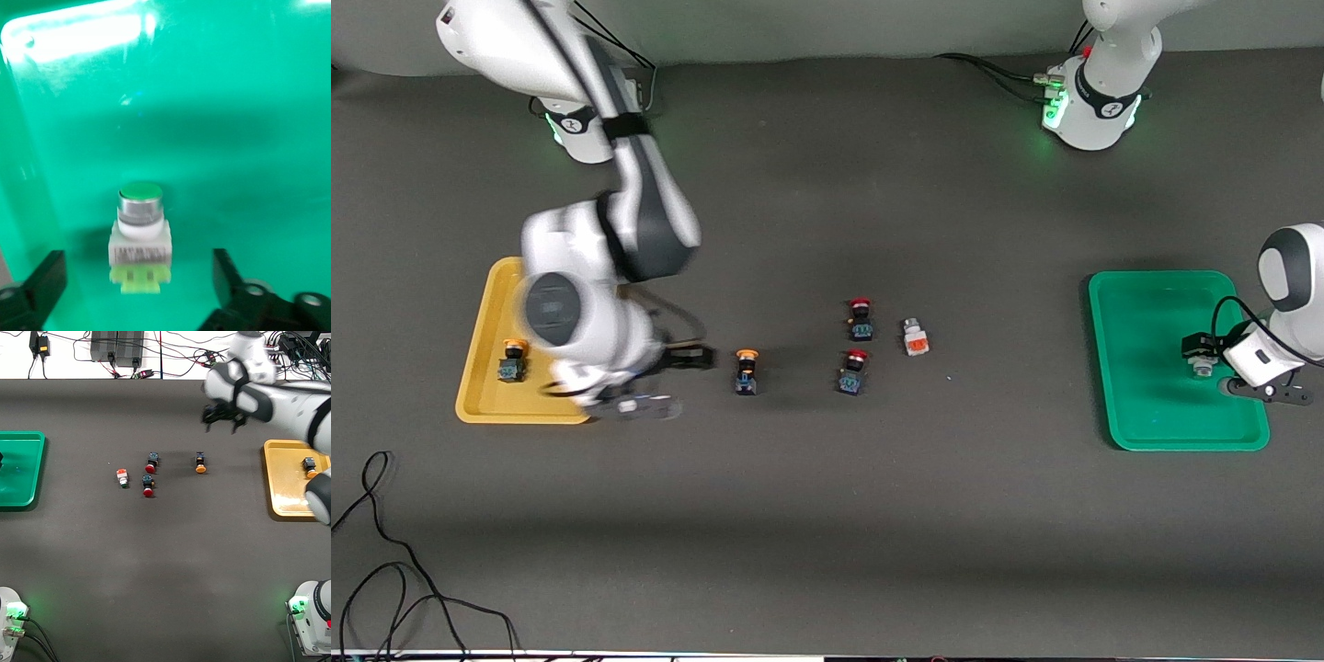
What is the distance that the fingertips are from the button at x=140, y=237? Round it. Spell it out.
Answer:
two centimetres
